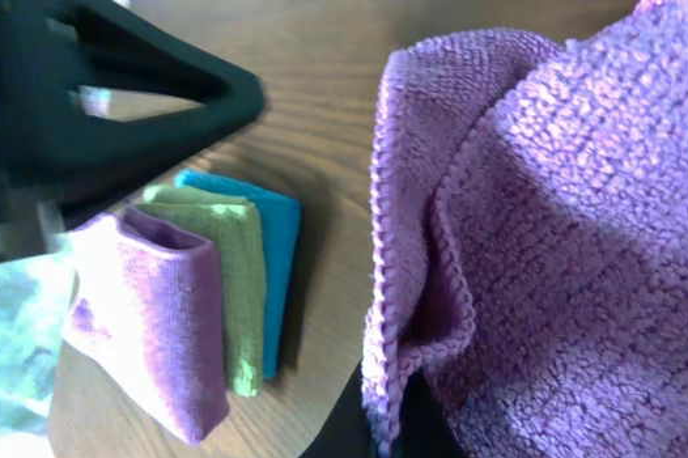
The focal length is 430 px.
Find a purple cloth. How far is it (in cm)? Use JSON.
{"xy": [143, 322], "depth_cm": 23.1}
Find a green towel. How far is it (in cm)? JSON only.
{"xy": [219, 216], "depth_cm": 24.8}
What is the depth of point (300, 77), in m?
0.309
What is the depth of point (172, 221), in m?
0.264
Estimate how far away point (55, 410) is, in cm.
63.8
